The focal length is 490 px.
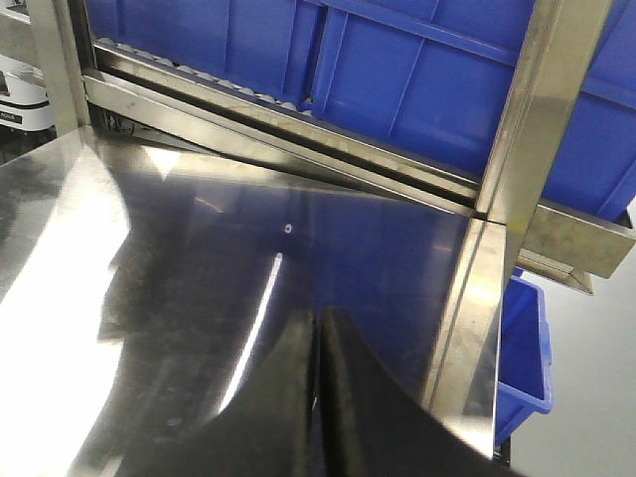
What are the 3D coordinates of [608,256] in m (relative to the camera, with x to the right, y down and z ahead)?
(0.366, 0.044, 0.626)

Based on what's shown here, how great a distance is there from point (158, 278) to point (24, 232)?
16.0 cm

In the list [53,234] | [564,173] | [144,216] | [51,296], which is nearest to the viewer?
[51,296]

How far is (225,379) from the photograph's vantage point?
383 mm

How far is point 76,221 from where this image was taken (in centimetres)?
53.2

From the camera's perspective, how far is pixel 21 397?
355 mm

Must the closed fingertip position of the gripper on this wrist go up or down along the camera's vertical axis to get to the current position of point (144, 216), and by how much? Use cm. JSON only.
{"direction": "up", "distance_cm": 3.7}

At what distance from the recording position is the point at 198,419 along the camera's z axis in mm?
353

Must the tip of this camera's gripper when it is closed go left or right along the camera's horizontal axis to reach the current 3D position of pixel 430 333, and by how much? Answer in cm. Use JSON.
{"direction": "right", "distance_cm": 10.1}

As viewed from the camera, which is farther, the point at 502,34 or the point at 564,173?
the point at 564,173

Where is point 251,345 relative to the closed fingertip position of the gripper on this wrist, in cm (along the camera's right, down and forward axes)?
(-5.5, 7.3, 29.2)

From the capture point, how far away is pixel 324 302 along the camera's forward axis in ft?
1.518

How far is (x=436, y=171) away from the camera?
646 millimetres

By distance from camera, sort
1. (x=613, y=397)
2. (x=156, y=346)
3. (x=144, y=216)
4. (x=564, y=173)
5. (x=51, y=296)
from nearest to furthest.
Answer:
1. (x=156, y=346)
2. (x=51, y=296)
3. (x=144, y=216)
4. (x=564, y=173)
5. (x=613, y=397)

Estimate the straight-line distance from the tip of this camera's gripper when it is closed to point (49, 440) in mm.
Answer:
299

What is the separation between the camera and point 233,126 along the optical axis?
68.1cm

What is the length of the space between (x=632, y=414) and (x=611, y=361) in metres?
0.177

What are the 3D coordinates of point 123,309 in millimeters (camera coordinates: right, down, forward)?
(-169, 76, 432)

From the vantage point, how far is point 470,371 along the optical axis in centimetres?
40.8

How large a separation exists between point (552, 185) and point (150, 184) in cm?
51.3

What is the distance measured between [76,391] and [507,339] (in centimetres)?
98.3

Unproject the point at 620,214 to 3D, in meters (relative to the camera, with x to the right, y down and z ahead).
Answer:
(0.393, -0.011, 0.645)

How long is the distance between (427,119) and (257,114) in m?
0.233

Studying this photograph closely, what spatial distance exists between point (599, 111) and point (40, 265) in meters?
0.628

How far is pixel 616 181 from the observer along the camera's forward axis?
619 mm

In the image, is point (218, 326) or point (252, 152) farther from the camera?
point (252, 152)

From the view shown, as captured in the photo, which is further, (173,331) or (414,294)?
(414,294)
